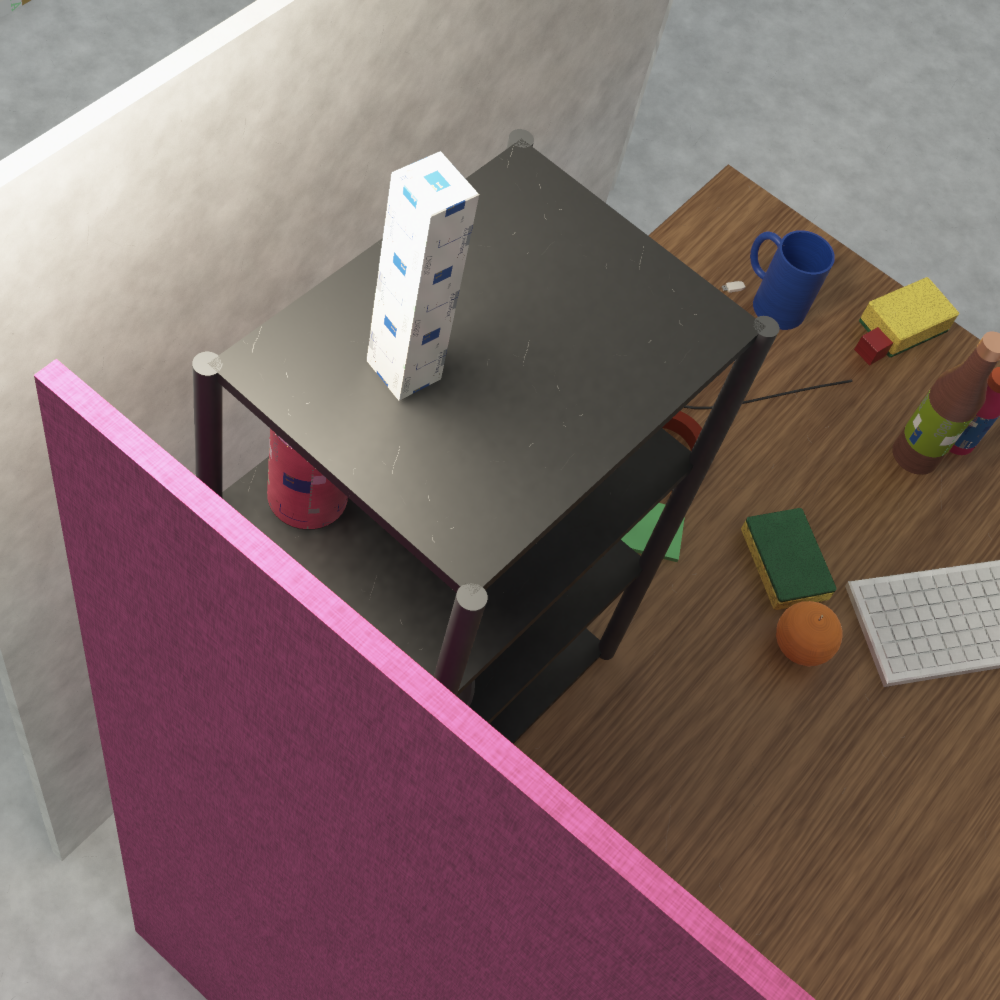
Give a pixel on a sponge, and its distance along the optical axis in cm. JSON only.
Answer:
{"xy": [910, 315], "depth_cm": 193.6}

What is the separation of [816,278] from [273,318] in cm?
95.4

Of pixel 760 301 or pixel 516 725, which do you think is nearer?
pixel 516 725

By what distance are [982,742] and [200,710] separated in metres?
0.891

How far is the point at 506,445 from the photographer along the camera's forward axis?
1071 mm

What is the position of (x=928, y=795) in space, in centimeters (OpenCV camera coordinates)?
(46.5, 32.1, 163.0)

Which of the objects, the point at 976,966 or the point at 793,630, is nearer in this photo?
the point at 976,966

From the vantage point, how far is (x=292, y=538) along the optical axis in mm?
1223

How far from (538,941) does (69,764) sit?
3.635 ft

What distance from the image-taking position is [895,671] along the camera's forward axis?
168.4 cm

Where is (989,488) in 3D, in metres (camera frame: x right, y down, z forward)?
(0.606, -0.014, 1.861)

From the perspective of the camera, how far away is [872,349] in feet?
6.281

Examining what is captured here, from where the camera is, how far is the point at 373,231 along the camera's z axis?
5.607 ft

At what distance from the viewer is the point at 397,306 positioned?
3.300ft

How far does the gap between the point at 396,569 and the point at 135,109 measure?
42.4cm

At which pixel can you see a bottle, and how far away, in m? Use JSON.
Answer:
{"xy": [947, 409], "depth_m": 1.746}

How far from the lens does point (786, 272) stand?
1.862m

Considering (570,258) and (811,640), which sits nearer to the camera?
(570,258)

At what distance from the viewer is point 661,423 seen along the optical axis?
1.104 metres
